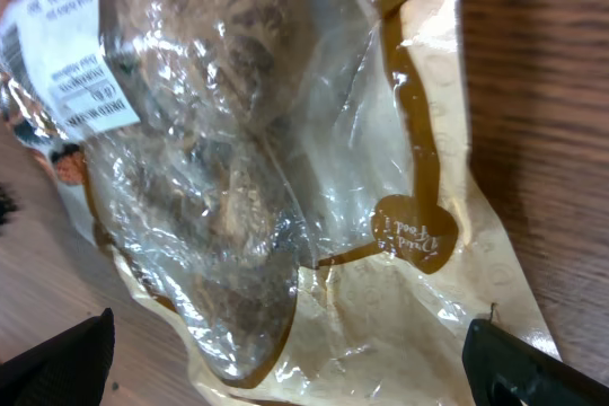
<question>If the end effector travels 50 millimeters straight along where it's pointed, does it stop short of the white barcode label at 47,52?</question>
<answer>no</answer>
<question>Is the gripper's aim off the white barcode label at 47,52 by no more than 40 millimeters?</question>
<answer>no</answer>
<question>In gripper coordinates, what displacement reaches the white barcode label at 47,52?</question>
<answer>65 millimeters to the left, 67 millimeters up, 33 millimeters forward</answer>
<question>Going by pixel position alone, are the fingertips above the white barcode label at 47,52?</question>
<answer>no</answer>
